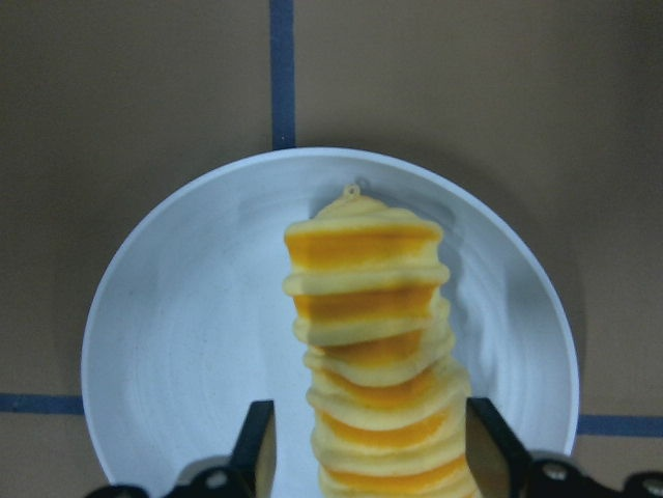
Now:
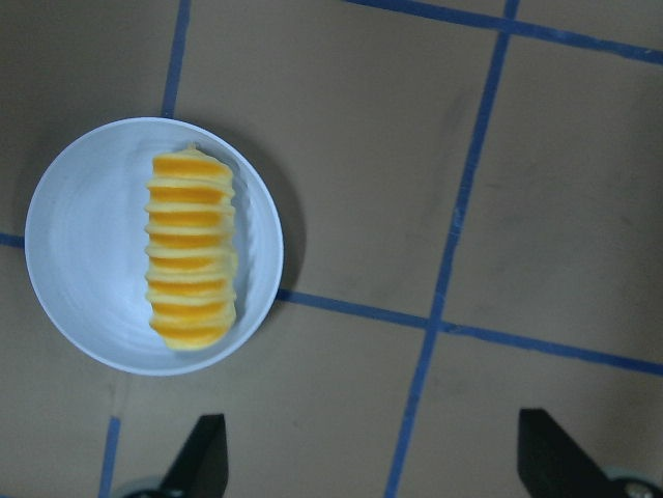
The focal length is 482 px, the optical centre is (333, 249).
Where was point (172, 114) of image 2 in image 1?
[294, 137]
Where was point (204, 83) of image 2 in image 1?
[345, 64]
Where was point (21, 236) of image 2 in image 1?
[76, 396]
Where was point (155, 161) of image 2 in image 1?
[293, 239]
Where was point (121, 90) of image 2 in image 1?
[195, 114]
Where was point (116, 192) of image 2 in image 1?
[221, 297]
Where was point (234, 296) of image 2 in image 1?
hidden
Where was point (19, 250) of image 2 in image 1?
[81, 418]
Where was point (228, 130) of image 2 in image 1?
[405, 143]
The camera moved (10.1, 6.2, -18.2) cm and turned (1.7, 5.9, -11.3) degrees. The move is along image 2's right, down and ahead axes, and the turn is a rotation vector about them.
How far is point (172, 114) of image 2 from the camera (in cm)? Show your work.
Match in image 1: (294, 137)
Lens distortion: small
Corrected for the turn = (294, 137) rotated by (-1.7, -5.9, 11.3) degrees = (266, 140)
Parallax in x = 266 - 172 = 94 px
Pixels from centre = 266 - 333 = -67 px
Depth = (focal length * move right - pixels from centre * move ahead) / parallax = (482 * 10.1 - (-67) * (-18.2)) / 94 = (4868.2 - 1219.4) / 94 = 3648.8 / 94 = 38.8 cm
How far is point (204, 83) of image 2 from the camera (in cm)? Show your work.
Match in image 1: (345, 64)
Lens distortion: small
Corrected for the turn = (345, 64) rotated by (-1.7, -5.9, 11.3) degrees = (330, 81)
Parallax in x = 330 - 204 = 126 px
Pixels from centre = 330 - 333 = -3 px
Depth = (focal length * move right - pixels from centre * move ahead) / parallax = (482 * 10.1 - (-3) * (-18.2)) / 126 = (4868.2 - 54.6) / 126 = 4813.6 / 126 = 38.2 cm
